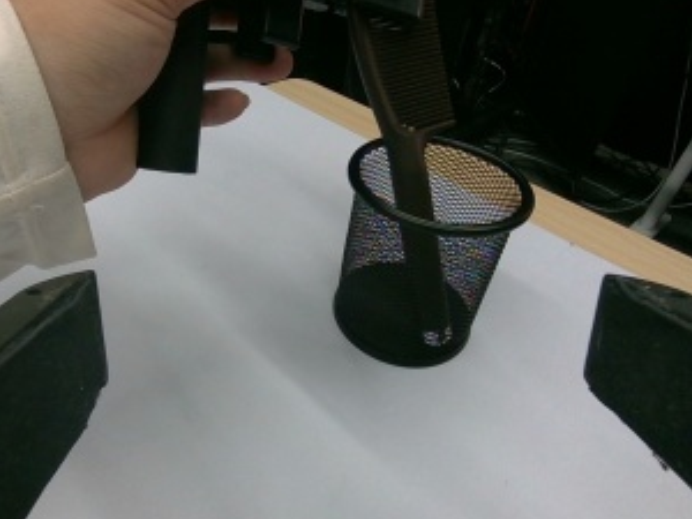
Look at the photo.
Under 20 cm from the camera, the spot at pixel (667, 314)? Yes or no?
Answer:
yes
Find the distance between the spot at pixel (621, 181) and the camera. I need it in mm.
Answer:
Depth: 1821 mm.
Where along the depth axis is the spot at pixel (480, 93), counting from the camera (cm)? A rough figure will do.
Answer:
Roughly 197 cm.
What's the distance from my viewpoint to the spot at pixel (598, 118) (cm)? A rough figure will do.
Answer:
About 154 cm.
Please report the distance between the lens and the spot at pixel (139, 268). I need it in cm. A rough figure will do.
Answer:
31 cm.
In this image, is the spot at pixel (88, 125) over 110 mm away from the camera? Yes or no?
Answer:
yes
